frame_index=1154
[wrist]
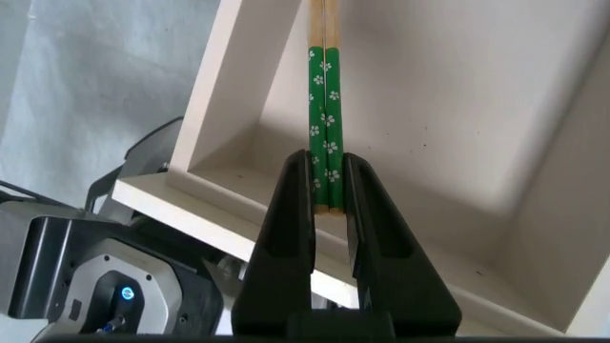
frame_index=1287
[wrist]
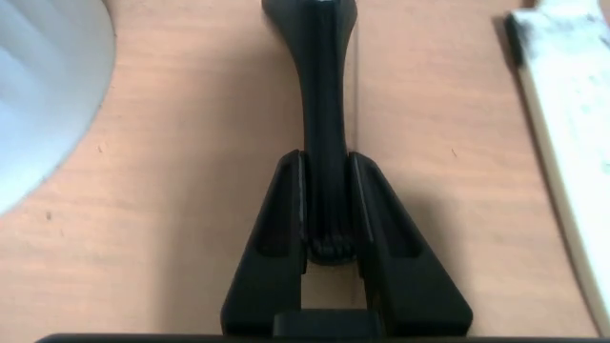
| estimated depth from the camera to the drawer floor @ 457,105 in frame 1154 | 366 millimeters |
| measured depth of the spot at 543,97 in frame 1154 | 344 millimeters |
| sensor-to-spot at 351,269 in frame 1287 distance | 124 millimeters |
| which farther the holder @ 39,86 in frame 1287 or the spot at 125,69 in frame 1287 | the spot at 125,69 in frame 1287 |
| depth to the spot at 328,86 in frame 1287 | 137 millimeters |
